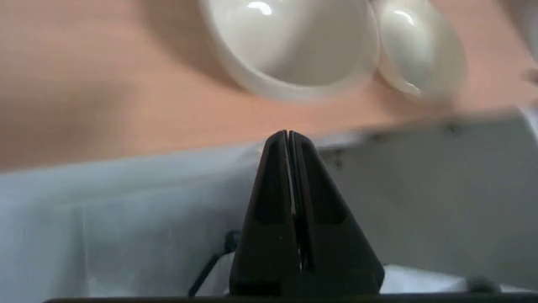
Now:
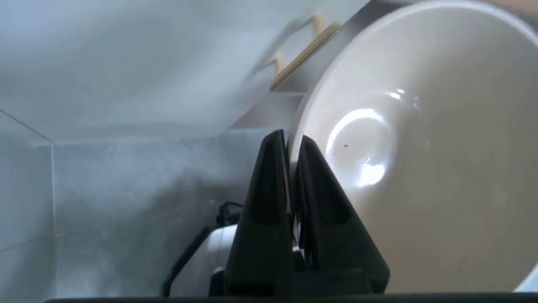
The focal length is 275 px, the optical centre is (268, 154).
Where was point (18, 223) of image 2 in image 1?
[61, 265]
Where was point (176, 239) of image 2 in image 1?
[189, 265]
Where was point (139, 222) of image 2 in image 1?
[157, 252]
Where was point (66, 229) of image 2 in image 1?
[96, 262]
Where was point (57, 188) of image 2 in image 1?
[86, 228]
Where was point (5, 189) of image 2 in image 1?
[52, 241]
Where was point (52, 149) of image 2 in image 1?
[81, 194]
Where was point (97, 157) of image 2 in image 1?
[118, 198]
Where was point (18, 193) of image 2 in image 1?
[60, 240]
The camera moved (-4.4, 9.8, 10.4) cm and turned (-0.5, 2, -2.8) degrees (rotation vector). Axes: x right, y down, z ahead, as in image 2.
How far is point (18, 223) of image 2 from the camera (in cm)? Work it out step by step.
Same point in image 1: (61, 265)
Lens distortion: small
Corrected for the turn = (61, 265) rotated by (0.5, -2, 2.8) degrees = (41, 255)
Shift in y = 255 - 223 = 32 px
Pixels from centre = 255 - 154 = 101 px
Depth = (focal length × move down - pixels from centre × move ahead) / shift = (275 × 9.8 - 101 × 10.4) / 32 = (2695 - 1050.4) / 32 = 1644.6 / 32 = 51.4 cm
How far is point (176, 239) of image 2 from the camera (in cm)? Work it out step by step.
Same point in image 1: (189, 265)
Lens distortion: small
Corrected for the turn = (189, 265) rotated by (0.5, -2, 2.8) degrees = (173, 259)
Shift in y = 259 - 239 = 20 px
Pixels from centre = 259 - 154 = 105 px
Depth = (focal length × move down - pixels from centre × move ahead) / shift = (275 × 9.8 - 105 × 10.4) / 20 = (2695 - 1092) / 20 = 1603 / 20 = 80.2 cm
